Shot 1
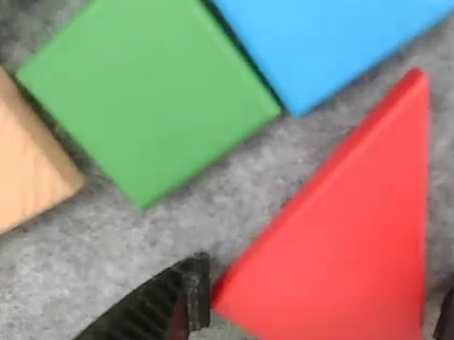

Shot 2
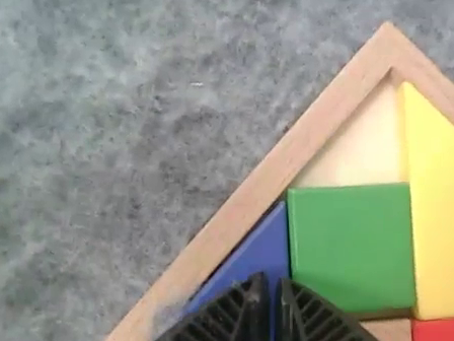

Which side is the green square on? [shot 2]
right

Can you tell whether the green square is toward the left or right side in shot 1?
left

